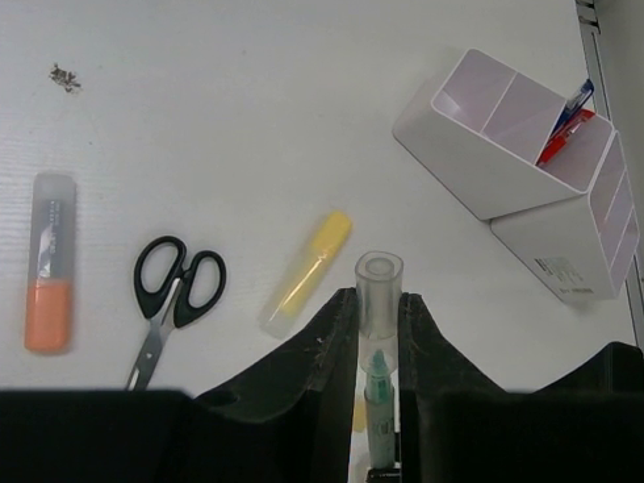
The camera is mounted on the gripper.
* **grip width for the yellow marker at (314, 258):** 0.028 metres
* **the yellow marker at (314, 258) end-to-end length:** 0.117 metres
* **the yellow marker at (314, 258) observed depth:** 0.432 metres
